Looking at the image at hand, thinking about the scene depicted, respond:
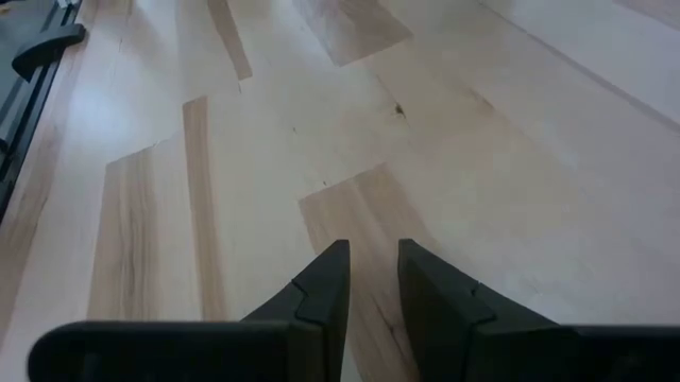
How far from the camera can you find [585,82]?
0.449ft

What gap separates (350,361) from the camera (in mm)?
97

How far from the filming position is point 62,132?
0.21m

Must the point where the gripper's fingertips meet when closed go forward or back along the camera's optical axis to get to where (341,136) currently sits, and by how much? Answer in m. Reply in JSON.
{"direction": "forward", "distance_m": 0.041}

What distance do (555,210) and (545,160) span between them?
0.02 metres

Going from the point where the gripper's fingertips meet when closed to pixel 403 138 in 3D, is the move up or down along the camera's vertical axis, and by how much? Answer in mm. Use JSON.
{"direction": "up", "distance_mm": 40}

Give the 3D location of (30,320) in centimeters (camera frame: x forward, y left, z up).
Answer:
(13.0, 11.9, -5.0)

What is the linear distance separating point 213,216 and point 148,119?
9.5cm

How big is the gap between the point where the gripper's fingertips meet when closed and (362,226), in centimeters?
1.4

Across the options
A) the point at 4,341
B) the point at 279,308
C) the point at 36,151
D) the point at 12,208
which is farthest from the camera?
the point at 36,151

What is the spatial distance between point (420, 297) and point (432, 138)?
0.07 m

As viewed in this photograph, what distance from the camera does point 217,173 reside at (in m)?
0.15

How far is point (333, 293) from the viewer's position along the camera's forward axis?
69mm

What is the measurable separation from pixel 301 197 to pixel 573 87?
0.387ft

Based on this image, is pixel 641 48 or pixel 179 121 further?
pixel 179 121

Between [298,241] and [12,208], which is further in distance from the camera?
[12,208]

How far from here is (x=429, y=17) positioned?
189 mm

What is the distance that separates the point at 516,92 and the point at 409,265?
0.10m

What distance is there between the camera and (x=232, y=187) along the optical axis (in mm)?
147

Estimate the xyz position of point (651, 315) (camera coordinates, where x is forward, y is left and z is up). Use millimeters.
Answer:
(87, -80, -32)

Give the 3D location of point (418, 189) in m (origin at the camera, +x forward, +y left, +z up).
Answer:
(0.125, -0.028, 0.001)

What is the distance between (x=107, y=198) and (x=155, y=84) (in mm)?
91

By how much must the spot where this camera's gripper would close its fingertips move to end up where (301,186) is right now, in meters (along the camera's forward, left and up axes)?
(0.030, 0.027, 0.021)

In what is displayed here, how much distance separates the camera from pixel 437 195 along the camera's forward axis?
0.12 metres

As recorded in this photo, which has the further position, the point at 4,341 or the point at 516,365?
the point at 4,341

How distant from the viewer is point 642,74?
5.21 inches

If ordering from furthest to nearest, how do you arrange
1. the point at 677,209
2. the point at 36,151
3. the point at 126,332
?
the point at 36,151 > the point at 677,209 > the point at 126,332
